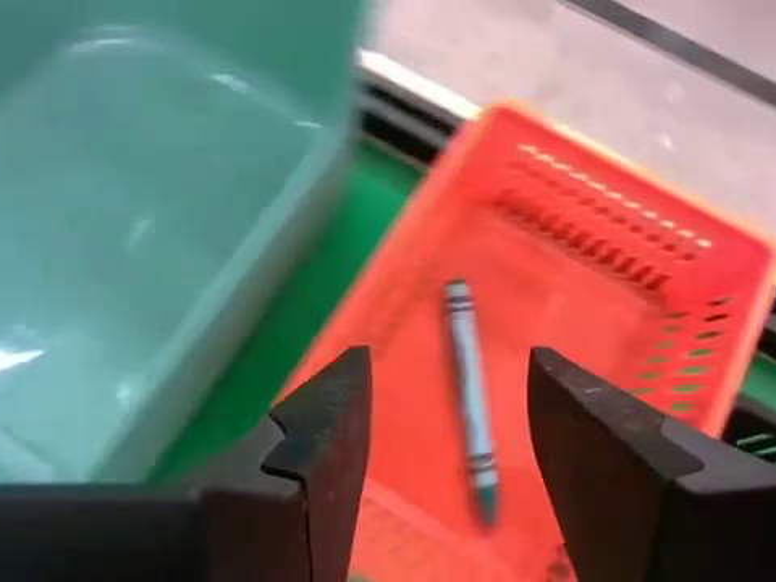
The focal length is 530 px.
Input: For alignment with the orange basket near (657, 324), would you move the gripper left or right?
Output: Relative to the gripper, the orange basket near (657, 324) is on the right.
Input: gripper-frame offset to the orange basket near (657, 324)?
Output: The TCP reaches the orange basket near (657, 324) after a tool-frame translation of 8.9 cm right, 3.4 cm down and 9.8 cm forward.
